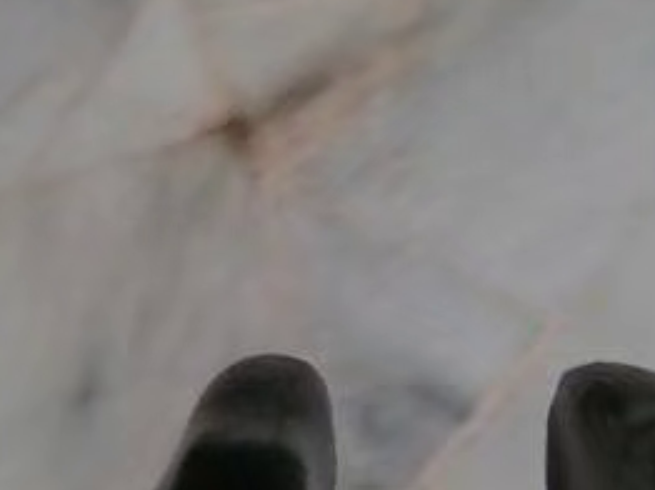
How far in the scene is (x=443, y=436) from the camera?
66.0 centimetres

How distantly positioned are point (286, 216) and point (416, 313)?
12.0cm

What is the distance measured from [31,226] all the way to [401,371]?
1.057ft

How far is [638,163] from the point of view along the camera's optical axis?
0.687 metres

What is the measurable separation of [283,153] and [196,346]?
0.507ft

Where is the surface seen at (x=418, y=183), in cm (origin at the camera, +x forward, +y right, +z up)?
(71.3, 6.3, 4.2)

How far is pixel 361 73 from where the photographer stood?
2.466 feet

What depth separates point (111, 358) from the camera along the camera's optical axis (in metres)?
0.733

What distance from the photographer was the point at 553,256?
68.0 cm

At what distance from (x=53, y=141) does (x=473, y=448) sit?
0.413 meters

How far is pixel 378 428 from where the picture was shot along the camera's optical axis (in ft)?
2.194

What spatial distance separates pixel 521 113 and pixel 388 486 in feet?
0.891

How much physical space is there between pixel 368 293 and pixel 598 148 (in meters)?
0.183

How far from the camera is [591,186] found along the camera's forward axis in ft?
2.258

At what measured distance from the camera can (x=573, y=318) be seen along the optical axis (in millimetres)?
666

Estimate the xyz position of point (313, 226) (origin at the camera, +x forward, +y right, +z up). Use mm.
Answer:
(720, -10, 12)

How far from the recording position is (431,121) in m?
0.725

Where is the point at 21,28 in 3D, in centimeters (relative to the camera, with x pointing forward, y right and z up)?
(84.6, -25.6, 17.9)
